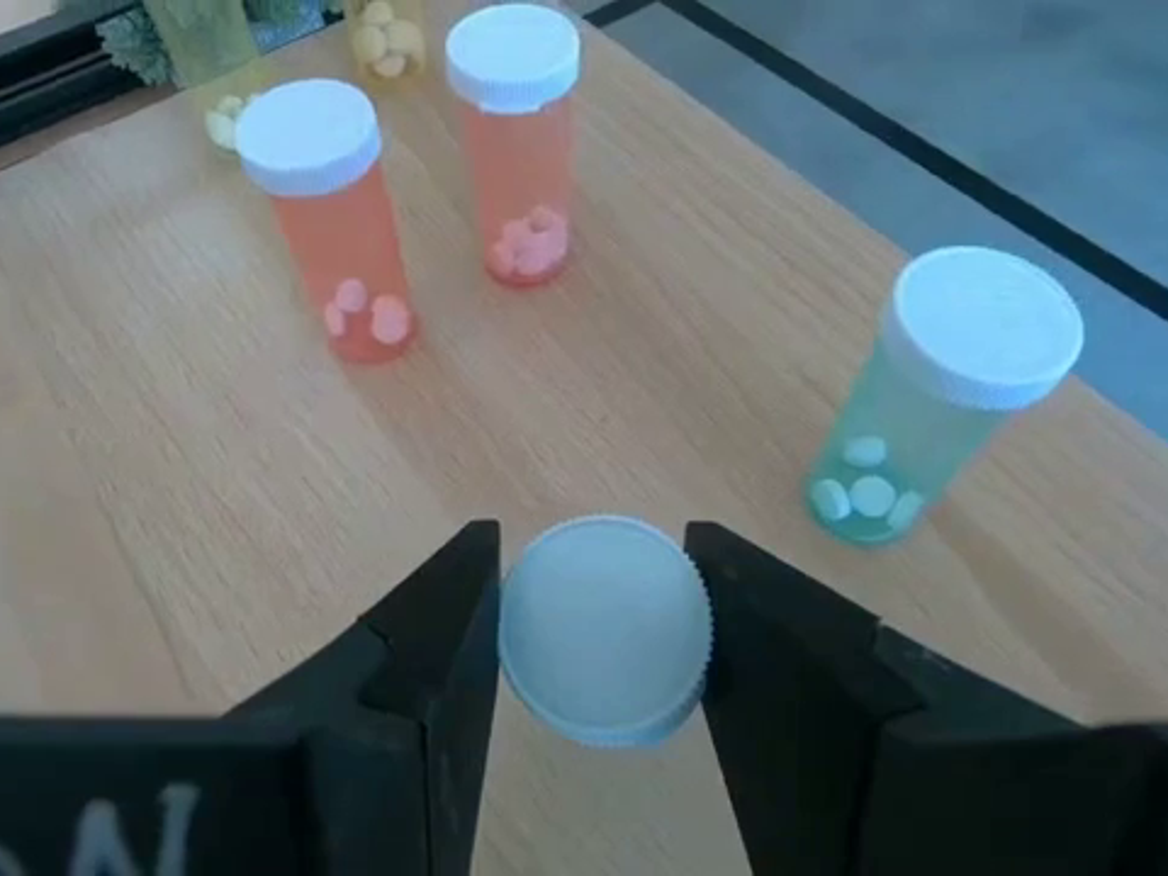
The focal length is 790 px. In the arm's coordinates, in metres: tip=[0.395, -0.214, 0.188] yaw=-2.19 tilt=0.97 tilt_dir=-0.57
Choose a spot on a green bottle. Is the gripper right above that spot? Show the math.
Green bottle: at (594, 626)
Spot straight below the gripper: (591, 570)
Error right in the image ≈ 0.000 m
Error up in the image ≈ -0.014 m
Image right, in the arm's axes = (cos(yaw), sin(yaw)) = (cos(-2.19), sin(-2.19)) = (-0.580, -0.814)
Image up, in the arm's axes = (-sin(yaw), cos(yaw)) = (0.814, -0.580)
Move = error right × image right + error up × image up = 0.000 × (-0.580, -0.814) + (-0.014) × (0.814, -0.580) = (-0.011, 0.008) m
New position = tip + move = (0.395, -0.214) + (-0.011, 0.008) = (0.384, -0.206) m
Length of the move = √((-0.011)² + 0.008²) = 0.014 m
Lined up (within 0.02 m)? 0.014 < 0.02, so yes
